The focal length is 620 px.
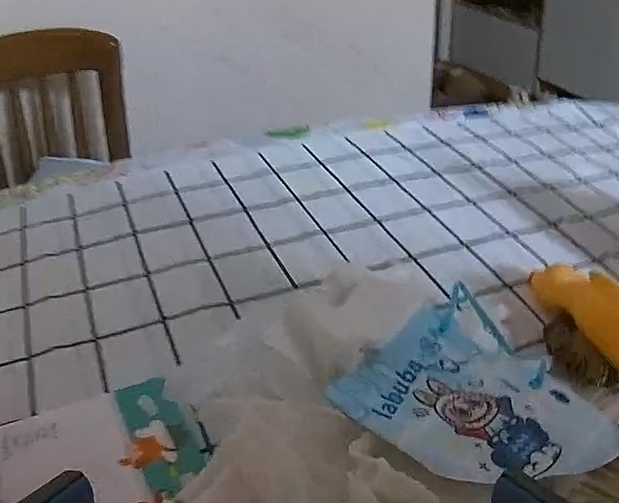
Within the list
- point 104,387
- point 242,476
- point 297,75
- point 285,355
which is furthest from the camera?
point 297,75

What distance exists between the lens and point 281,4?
117.3cm

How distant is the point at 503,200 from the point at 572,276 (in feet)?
0.435

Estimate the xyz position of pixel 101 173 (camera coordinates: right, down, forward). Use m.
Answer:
(-0.168, -0.066, 0.488)

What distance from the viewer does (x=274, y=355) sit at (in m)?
0.253

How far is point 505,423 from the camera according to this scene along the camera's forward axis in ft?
0.748

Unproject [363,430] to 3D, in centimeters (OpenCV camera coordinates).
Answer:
(2.0, 6.6, 22.6)

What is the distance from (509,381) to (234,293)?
0.543 ft

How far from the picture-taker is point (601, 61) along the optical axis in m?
2.260

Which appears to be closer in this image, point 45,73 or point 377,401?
point 377,401

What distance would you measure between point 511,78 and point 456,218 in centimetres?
262.0

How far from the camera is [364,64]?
1.322 m

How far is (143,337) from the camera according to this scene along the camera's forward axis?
1.060 feet

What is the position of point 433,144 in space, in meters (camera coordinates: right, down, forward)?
(0.105, -0.093, 0.525)

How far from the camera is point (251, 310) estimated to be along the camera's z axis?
0.341m

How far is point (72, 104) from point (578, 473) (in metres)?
0.968

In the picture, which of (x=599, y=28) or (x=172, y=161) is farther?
(x=599, y=28)

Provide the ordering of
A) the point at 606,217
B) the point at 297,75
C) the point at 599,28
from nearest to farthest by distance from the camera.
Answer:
the point at 606,217
the point at 297,75
the point at 599,28

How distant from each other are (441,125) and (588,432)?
380 millimetres

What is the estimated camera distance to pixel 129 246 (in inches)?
15.54

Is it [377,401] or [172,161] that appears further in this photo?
[172,161]

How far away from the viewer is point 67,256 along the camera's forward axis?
39.0cm

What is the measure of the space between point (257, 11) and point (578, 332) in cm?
103.1
